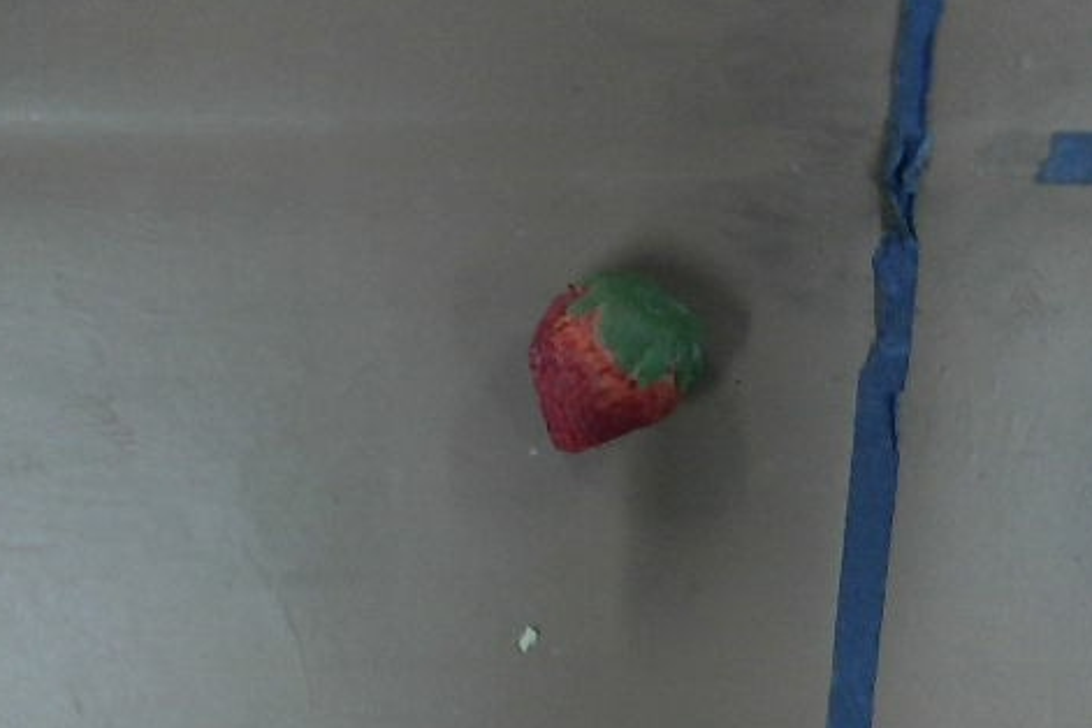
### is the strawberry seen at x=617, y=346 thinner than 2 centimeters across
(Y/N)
N

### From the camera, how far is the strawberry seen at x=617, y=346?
0.194 meters

